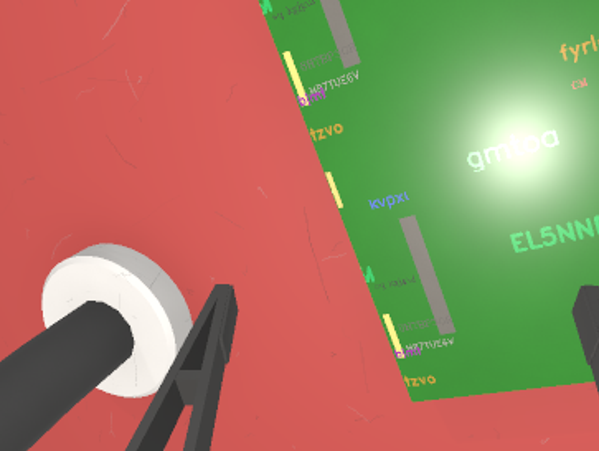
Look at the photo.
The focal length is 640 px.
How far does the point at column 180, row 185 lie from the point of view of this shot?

about 33.6 cm

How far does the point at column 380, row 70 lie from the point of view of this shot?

about 24.9 cm

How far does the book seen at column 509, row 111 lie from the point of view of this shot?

about 23.4 cm

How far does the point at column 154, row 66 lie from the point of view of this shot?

about 31.6 cm

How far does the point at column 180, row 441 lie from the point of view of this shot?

about 40.8 cm

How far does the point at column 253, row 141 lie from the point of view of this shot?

about 30.8 cm

